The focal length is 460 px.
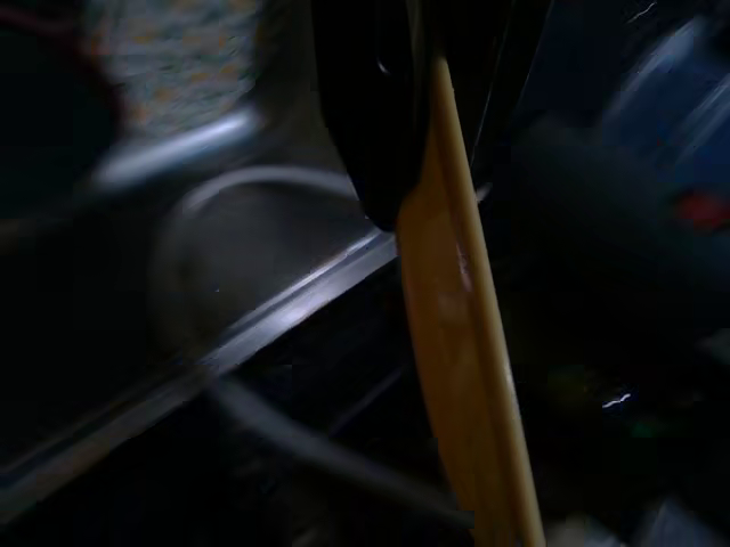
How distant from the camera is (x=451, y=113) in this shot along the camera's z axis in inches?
2.46

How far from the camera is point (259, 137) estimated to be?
0.422 meters

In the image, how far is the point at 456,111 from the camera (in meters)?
0.064

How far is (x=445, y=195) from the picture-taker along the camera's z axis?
6.4 cm

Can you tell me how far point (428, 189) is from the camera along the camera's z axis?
0.227ft

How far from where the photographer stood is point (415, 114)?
68mm

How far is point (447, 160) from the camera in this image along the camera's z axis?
0.062 meters

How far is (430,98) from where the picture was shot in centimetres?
6.5

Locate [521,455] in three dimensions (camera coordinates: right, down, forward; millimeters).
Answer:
(21, 25, 63)

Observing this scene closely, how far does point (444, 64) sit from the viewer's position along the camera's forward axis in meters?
0.063
